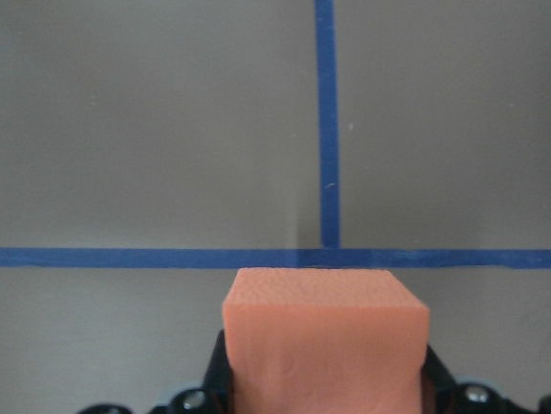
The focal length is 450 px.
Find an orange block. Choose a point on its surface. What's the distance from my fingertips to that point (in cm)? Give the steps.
Where the fingertips would meet: at (318, 352), depth: about 16.0 cm
Orange block: at (326, 344), depth: about 11.9 cm
Forward = object depth - fingertip depth = 11.9 - 16.0 = -4.1 cm
Right of the fingertips: about -0.1 cm
Down from the fingertips: about -1.7 cm
Total distance = sqrt(forward^2 + right^2 + down^2) = sqrt((-4.1)^2 + (-0.1)^2 + (-1.7)^2) = 4.4 cm
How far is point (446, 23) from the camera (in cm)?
22.5
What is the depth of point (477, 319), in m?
0.22
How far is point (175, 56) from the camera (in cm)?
22.9
